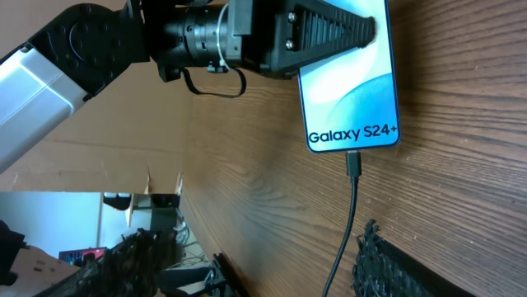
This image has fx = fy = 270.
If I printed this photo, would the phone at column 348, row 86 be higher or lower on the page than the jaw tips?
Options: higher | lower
higher
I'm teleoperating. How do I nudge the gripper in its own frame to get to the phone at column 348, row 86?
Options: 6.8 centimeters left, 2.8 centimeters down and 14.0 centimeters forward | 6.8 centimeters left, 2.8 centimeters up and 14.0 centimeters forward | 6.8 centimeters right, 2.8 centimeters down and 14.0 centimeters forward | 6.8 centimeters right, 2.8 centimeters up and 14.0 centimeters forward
6.8 centimeters right, 2.8 centimeters up and 14.0 centimeters forward
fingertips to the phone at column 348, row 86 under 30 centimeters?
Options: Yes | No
Yes
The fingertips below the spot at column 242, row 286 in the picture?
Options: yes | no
no
